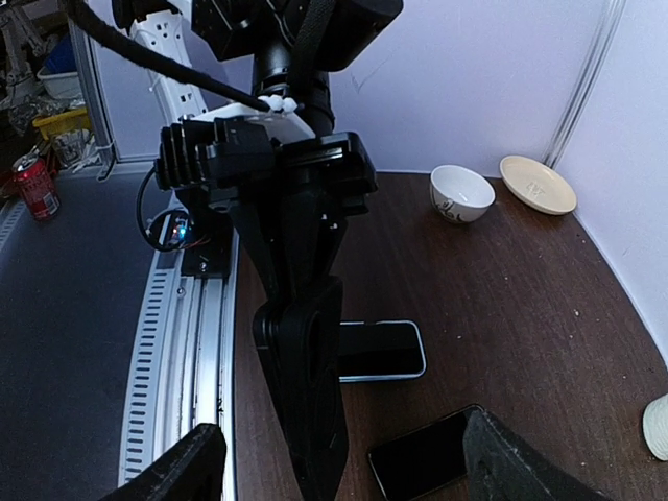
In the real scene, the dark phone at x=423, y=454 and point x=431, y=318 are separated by 0.186 m, point to point.
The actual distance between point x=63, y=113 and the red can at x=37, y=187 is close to 0.310 m.
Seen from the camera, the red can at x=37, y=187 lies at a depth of 0.437 m.
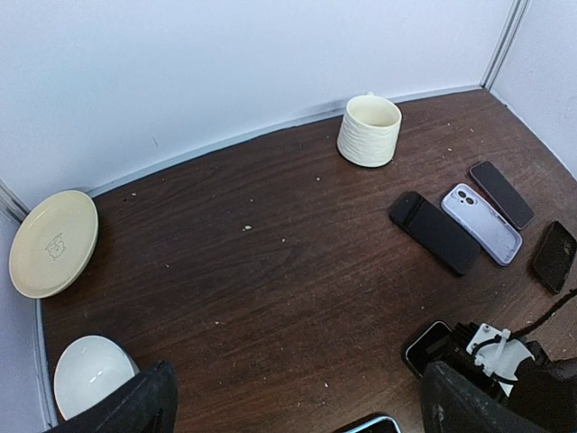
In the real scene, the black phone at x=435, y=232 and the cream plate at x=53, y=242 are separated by 0.624 m, point to point.
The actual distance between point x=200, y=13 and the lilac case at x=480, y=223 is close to 0.534 m.
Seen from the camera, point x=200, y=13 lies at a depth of 0.340 m.
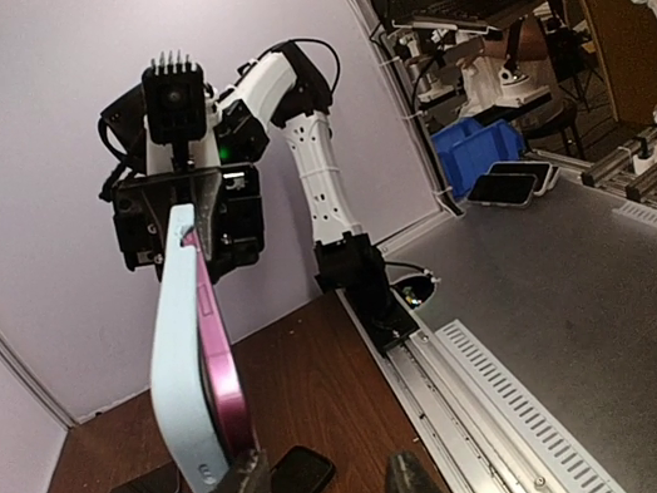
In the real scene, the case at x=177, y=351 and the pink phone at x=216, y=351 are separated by 0.009 m, point to point.
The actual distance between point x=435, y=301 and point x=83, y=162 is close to 0.670 m.
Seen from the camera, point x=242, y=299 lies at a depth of 0.812 m.
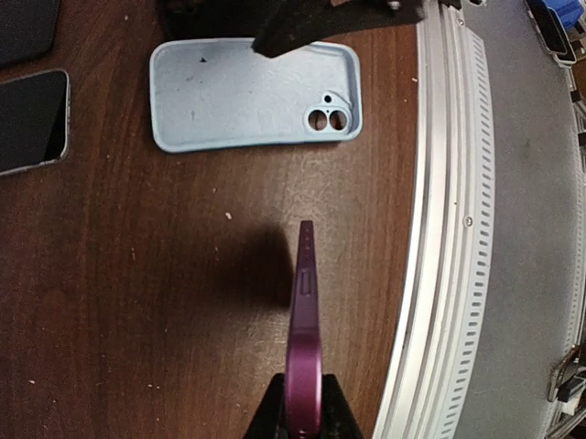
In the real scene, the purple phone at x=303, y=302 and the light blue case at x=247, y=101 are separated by 0.170 m, point to point.
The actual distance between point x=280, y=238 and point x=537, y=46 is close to 0.662 m.
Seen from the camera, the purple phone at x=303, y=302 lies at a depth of 0.082 m.
